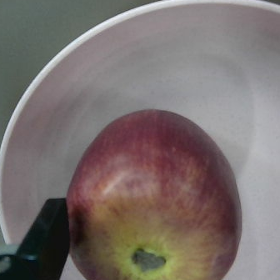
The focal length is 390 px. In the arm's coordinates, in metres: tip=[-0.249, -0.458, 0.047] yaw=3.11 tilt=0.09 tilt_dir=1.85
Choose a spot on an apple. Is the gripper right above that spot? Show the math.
Apple: at (153, 207)
Spot straight below the gripper: (183, 208)
Offset right in the image ≈ -0.012 m
Offset up in the image ≈ 0.013 m
Image right, in the arm's axes = (cos(yaw), sin(yaw)) = (cos(3.11), sin(3.11)) = (-1.000, 0.032)
Image up, in the arm's axes = (-sin(yaw), cos(yaw)) = (-0.032, -1.000)
Move = offset right × image right + offset up × image up = -0.012 × (-1.000, 0.032) + 0.013 × (-0.032, -1.000) = (0.012, -0.013) m
Target = tip + move = (-0.249, -0.458) + (0.012, -0.013) = (-0.237, -0.471) m
Distance to move = √(0.012² + (-0.013)²) = 0.018 m
Lined up (within 0.02 m)? 0.018 < 0.02, so yes
